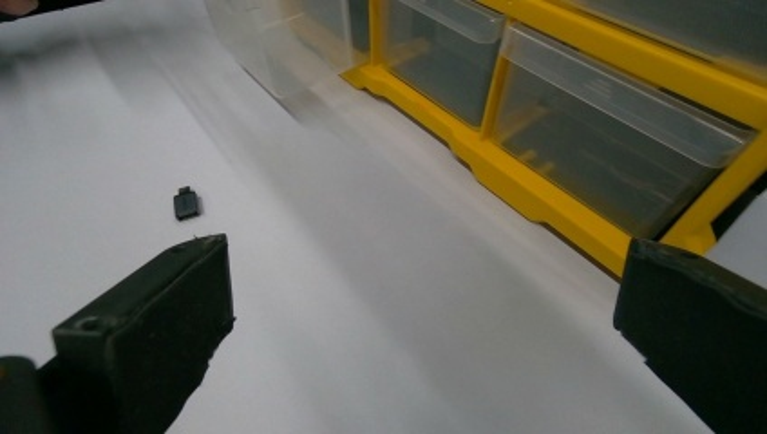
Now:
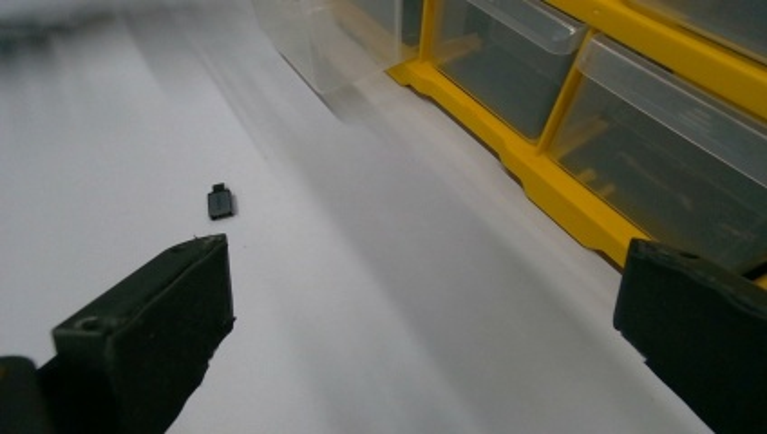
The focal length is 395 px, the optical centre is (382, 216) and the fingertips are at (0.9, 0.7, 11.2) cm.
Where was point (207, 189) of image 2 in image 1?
[173, 192]
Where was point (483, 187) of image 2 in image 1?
[436, 174]
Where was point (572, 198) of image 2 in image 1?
[516, 176]
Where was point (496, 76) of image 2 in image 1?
[440, 72]
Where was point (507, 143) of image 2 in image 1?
[454, 132]
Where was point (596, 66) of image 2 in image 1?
[516, 50]
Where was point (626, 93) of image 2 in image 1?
[544, 72]
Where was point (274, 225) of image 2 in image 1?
[239, 222]
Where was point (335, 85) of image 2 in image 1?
[292, 90]
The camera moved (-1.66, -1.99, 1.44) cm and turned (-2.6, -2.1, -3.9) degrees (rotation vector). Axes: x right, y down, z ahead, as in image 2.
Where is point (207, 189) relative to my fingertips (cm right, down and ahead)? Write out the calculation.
In image 1: (173, 192)
Lens distortion: small
Corrected for the turn = (173, 192) rotated by (2.6, 2.1, 3.9) degrees = (193, 161)
Disparity in y = 161 - 189 = -28 px
Pixels from centre = 161 - 216 = -55 px
Depth = (focal length * move down - pixels from centre * move ahead) / disparity = (395 * (-1.99) - (-55) * 1.44) / (-28) = (-786.05 - (-79.2)) / (-28) = -706.85 / (-28) = 25.2 cm
Right of the camera = (x - centre x) * depth / focal length = (207 - 382) * 25.2 / 395 = -11.2 cm
Down from the camera = (y - centre y) * depth / focal length = (189 - 216) * 25.2 / 395 = -1.7 cm
From the fingertips = (right, down, depth) - fingertips = (-11.2, -1.7, 25.2) - (0.9, 0.7, 11.2) = (-12.1, -2.4, 14.0) cm
If I closed now, would that point be between the fingertips? no
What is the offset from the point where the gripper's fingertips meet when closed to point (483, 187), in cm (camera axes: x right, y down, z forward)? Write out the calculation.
In image 1: (436, 174)
Lens distortion: small
Corrected for the turn = (436, 174) rotated by (2.6, 2.1, 3.9) degrees = (455, 160)
Disparity in x = 455 - 483 = -28 px
Pixels from centre = 455 - 382 = 73 px
Depth = (focal length * move right - pixels from centre * move ahead) / disparity = (395 * (-1.66) - 73 * 1.44) / (-28) = (-655.7 - 105.12) / (-28) = -760.82 / (-28) = 27.2 cm
Right of the camera = (x - centre x) * depth / focal length = (483 - 382) * 27.2 / 395 = 7.0 cm
Down from the camera = (y - centre y) * depth / focal length = (187 - 216) * 27.2 / 395 = -2.0 cm
From the fingertips = (right, down, depth) - fingertips = (7.0, -2.0, 27.2) - (0.9, 0.7, 11.2) = (6.1, -2.7, 16.0) cm
If I closed now, would that point be between the fingertips? no
